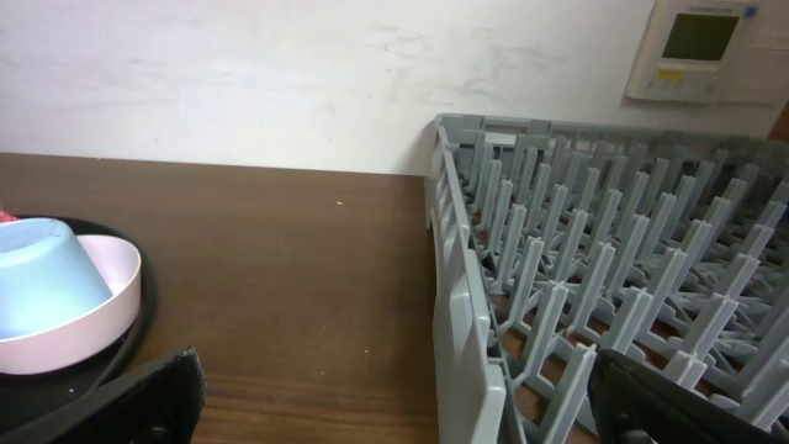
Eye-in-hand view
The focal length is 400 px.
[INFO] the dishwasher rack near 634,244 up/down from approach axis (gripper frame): down: 10.0 centimeters
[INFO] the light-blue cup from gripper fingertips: 28.2 centimeters
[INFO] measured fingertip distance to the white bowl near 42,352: 28.6 centimeters
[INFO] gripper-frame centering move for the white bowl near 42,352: left: 22.9 centimeters, down: 11.5 centimeters
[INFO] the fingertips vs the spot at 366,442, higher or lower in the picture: higher
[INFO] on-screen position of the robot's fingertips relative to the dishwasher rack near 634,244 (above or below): below
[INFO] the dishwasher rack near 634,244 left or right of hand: right
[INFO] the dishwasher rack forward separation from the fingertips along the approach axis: 25.1 centimeters
